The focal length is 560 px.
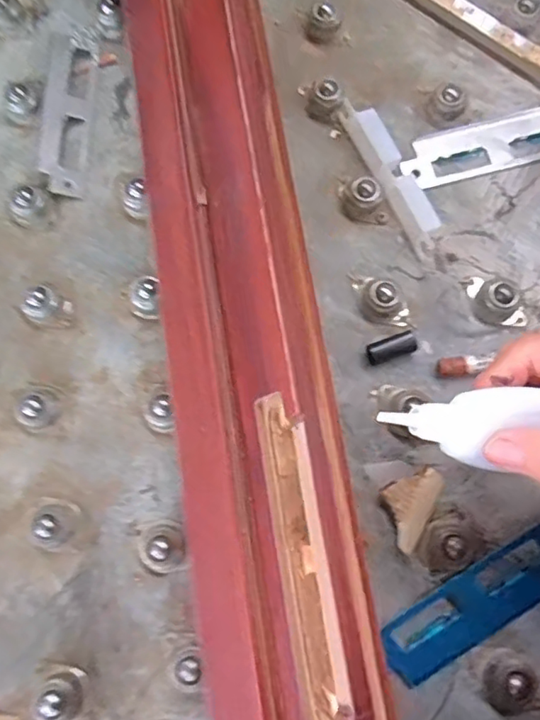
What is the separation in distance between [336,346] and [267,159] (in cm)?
14.2

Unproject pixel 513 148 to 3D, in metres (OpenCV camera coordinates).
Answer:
(0.178, -0.155, 0.414)

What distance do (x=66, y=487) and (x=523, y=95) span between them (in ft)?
1.423

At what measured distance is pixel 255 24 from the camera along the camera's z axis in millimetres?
299

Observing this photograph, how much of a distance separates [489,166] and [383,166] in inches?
3.27

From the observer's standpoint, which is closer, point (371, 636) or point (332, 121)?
point (371, 636)

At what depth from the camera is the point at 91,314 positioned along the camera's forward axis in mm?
390

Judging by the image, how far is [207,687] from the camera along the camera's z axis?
0.319 meters

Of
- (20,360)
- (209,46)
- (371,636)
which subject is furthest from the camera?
(20,360)

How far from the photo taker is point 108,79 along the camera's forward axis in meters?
0.436

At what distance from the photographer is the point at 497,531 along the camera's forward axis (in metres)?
0.349

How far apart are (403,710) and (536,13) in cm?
49.0

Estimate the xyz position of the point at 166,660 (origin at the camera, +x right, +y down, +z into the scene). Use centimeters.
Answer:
(-6.1, 17.7, 33.4)

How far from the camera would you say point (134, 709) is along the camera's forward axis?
0.331 m

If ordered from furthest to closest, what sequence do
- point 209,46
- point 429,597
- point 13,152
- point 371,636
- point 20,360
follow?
1. point 13,152
2. point 20,360
3. point 429,597
4. point 209,46
5. point 371,636

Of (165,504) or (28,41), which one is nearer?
(165,504)

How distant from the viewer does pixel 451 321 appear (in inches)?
15.08

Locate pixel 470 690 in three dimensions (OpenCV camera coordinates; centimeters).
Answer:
(11.7, 19.3, 32.9)

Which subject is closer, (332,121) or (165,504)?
(165,504)

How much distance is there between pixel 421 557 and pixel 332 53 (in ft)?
1.223

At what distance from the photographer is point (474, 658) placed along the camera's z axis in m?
0.333

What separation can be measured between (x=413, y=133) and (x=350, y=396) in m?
0.205

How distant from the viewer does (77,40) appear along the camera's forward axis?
17.27 inches
